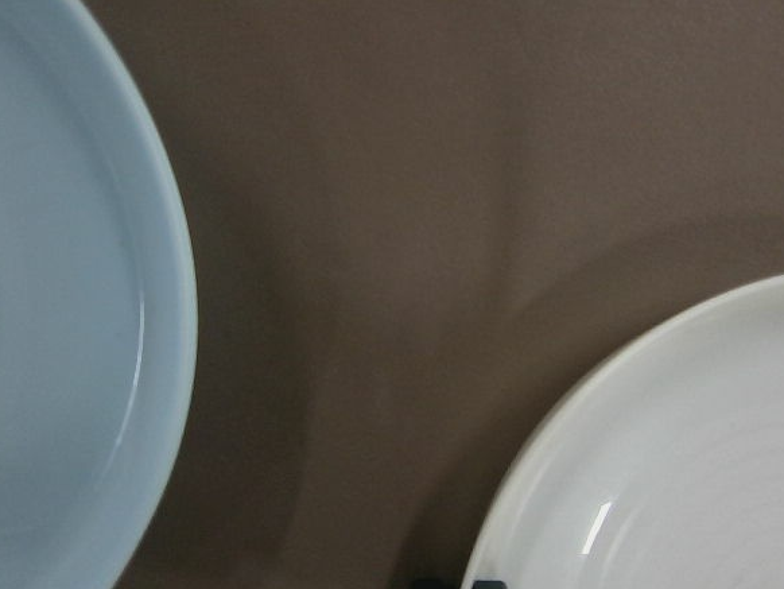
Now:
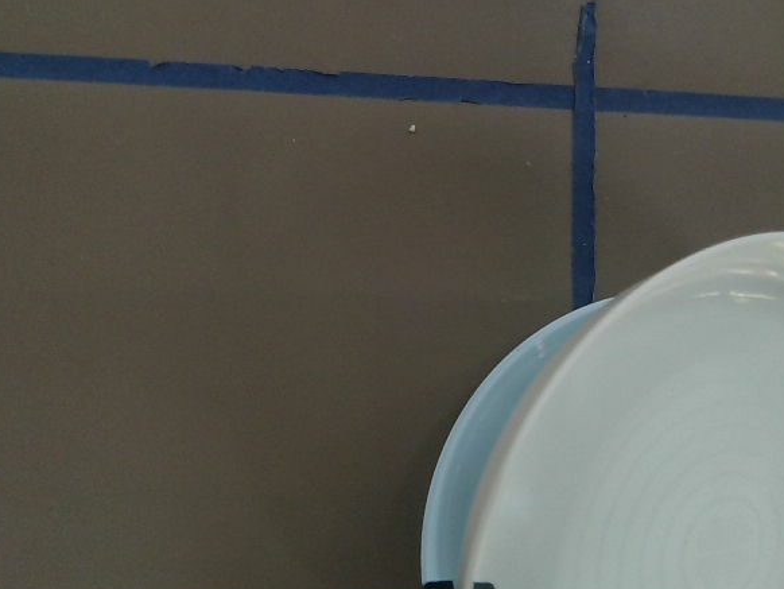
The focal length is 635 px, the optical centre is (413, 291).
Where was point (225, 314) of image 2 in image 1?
out of view
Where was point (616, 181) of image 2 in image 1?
out of view
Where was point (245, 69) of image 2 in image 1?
out of view
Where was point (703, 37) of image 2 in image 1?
out of view
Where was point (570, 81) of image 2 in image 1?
out of view
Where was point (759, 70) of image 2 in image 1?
out of view
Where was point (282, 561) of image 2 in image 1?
out of view
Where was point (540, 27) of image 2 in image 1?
out of view
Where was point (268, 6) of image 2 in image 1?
out of view
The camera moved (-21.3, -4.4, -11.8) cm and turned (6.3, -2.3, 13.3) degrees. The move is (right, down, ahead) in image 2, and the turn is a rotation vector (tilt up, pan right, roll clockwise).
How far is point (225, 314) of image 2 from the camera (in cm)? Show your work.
Same point in image 1: out of view, so can't triangulate
Estimated depth ~ 23.5 cm
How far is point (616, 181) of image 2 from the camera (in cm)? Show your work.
Same point in image 1: out of view, so can't triangulate
Estimated depth ~ 25.4 cm
